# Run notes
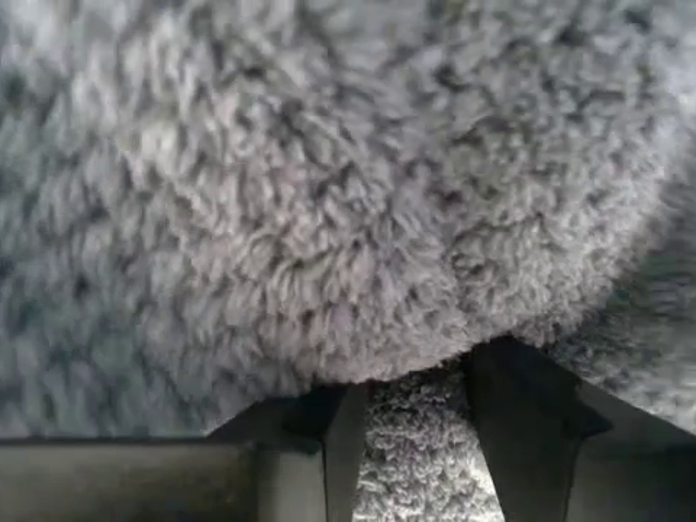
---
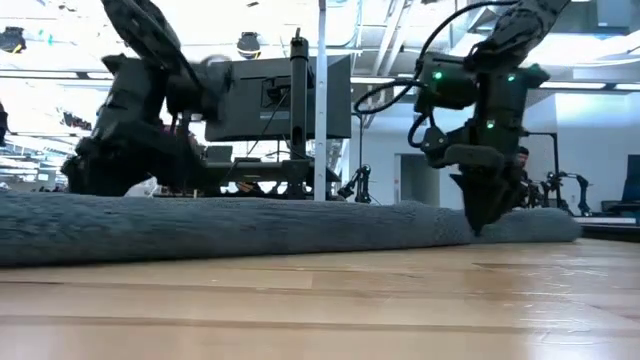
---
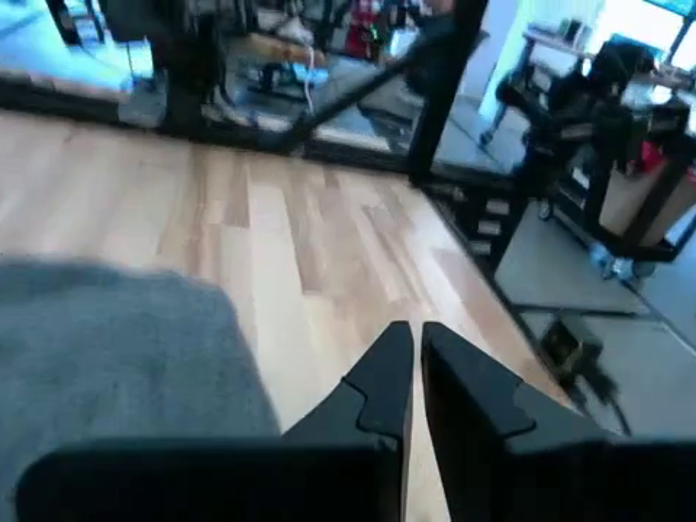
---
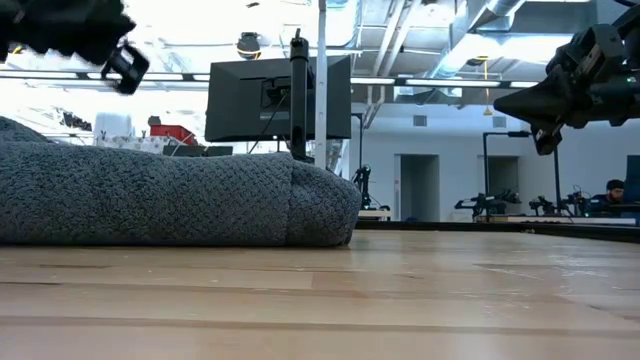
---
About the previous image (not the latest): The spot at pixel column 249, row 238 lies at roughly 56.9 centimetres from the camera.
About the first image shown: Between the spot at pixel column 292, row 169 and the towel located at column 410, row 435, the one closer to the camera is the spot at pixel column 292, row 169.
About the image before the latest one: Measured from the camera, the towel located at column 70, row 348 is 24.8 centimetres away.
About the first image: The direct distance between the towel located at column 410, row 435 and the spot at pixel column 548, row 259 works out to 4.5 centimetres.
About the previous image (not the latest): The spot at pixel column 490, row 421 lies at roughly 6.1 centimetres from the camera.
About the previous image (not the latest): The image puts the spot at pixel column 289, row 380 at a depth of 38.2 centimetres.
